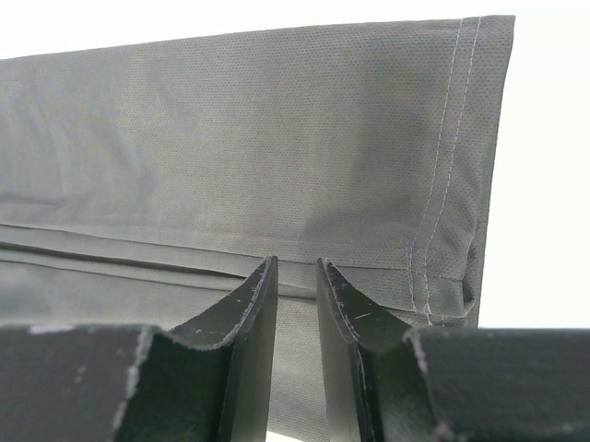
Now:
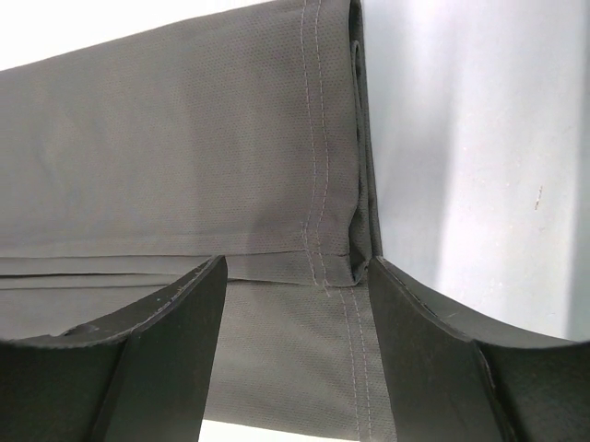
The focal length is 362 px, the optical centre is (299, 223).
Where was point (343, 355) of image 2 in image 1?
hidden
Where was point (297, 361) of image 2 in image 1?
hidden
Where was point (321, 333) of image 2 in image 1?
hidden
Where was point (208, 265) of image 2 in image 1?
on the gripper
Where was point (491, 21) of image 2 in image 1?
out of view
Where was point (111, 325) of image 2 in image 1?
on the gripper
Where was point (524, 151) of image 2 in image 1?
out of view
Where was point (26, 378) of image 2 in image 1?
on the gripper
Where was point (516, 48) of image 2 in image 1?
out of view
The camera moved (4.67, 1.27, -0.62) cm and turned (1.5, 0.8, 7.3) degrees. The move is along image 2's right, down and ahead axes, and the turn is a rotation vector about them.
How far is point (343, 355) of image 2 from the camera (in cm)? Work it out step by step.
Match in image 1: hidden, so can't triangulate
Estimated depth ≈ 18.2 cm
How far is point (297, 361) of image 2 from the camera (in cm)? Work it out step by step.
Match in image 1: hidden, so can't triangulate
Estimated depth ≈ 19.1 cm
